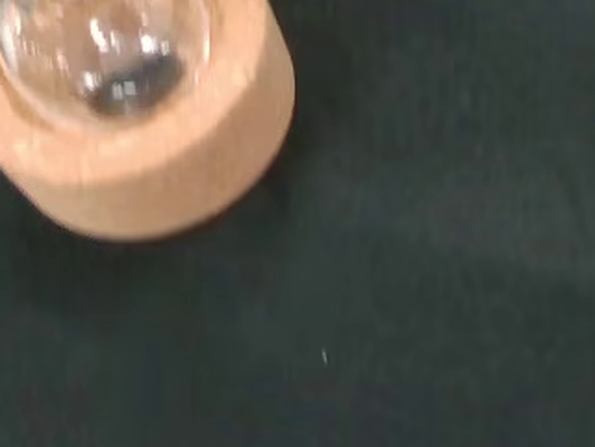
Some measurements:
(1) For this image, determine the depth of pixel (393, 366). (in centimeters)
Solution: around 25.5 centimeters
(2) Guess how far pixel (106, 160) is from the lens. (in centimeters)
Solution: around 26.3 centimeters
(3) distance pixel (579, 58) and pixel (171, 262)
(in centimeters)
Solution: around 11.3 centimeters
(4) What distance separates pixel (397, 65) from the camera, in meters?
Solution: around 0.293 meters
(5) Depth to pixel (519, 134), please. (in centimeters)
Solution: around 27.4 centimeters
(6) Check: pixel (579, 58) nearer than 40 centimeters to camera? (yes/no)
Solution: yes
